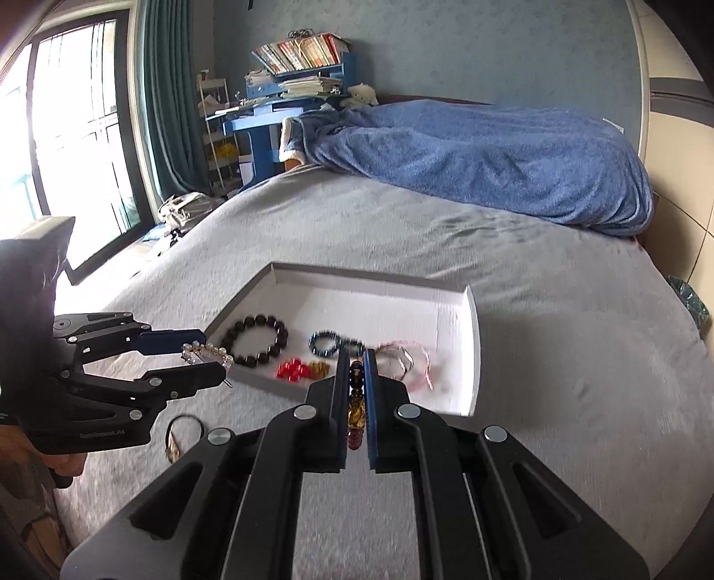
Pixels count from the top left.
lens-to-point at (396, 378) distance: 10.7 in
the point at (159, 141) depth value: 51.7 in
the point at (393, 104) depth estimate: 41.1 in
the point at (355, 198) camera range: 29.0 in
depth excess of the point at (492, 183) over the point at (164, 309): 13.9 in
